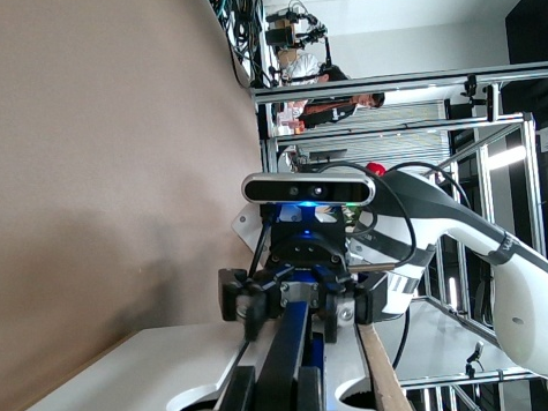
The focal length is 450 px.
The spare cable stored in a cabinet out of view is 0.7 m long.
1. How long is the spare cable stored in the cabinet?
0.7 m
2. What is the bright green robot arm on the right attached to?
The robot arm on the right is not bright green; it is white and grey.
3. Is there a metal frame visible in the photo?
Yes, there is.
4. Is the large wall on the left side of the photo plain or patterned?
The wall is plain, with no printed pattern on it.
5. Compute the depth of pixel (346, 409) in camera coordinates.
Approximately 7.6 inches
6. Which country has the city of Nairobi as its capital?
Kenya
